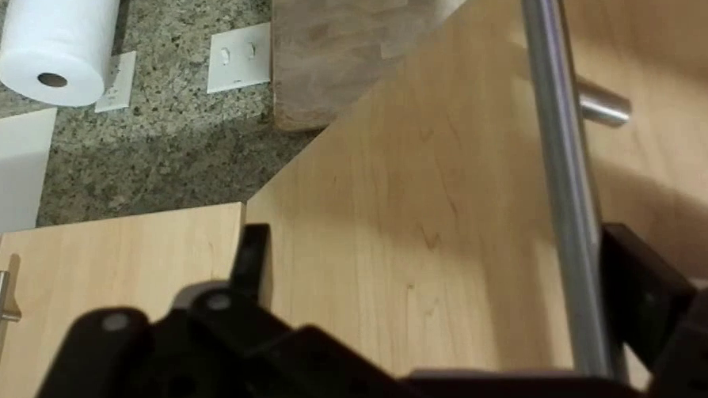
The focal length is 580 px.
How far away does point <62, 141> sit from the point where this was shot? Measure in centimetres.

Looks like 100.9 centimetres.

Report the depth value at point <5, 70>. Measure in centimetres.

Estimated at 84.2 centimetres.

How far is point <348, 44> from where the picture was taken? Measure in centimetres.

Estimated at 84.5 centimetres.

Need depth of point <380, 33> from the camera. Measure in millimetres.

The depth is 834 millimetres.

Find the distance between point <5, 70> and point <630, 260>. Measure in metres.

I get 0.937 metres.

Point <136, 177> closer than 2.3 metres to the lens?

Yep.

